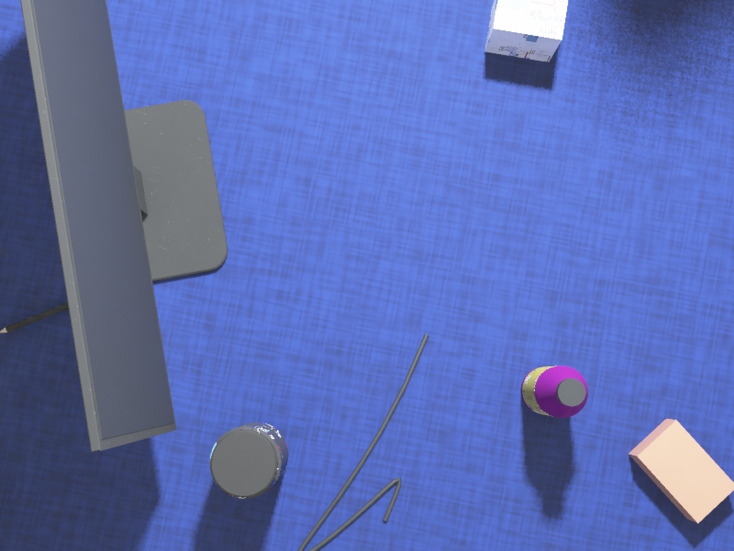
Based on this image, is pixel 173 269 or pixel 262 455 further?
pixel 173 269

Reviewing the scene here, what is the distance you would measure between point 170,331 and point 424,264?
329 mm

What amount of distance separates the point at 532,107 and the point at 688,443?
457 millimetres

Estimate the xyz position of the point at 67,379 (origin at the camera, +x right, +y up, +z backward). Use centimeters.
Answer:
(-37.2, -12.9, -136.7)

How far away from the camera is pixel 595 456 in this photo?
4.465ft

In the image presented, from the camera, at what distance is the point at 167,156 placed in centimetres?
138.4

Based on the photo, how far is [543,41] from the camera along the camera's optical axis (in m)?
1.33

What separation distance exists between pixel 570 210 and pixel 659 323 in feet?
0.59

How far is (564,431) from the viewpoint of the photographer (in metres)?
1.36

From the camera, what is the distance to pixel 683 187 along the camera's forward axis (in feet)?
4.57

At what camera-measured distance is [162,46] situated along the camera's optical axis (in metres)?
1.41

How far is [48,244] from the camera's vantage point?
4.536 feet

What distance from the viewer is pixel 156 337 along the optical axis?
4.017ft

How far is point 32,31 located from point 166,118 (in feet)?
1.54

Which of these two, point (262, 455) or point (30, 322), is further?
point (30, 322)

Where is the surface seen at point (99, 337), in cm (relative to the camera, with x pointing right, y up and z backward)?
(-23.1, -5.4, -95.2)
